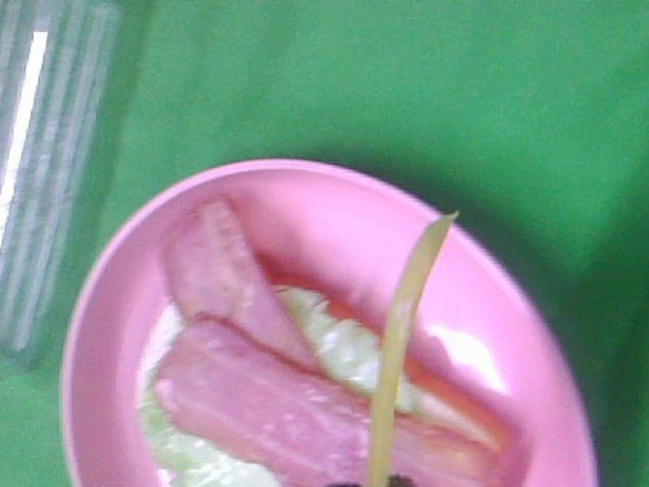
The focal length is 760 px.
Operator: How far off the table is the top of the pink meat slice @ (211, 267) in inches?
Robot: 1.3 in
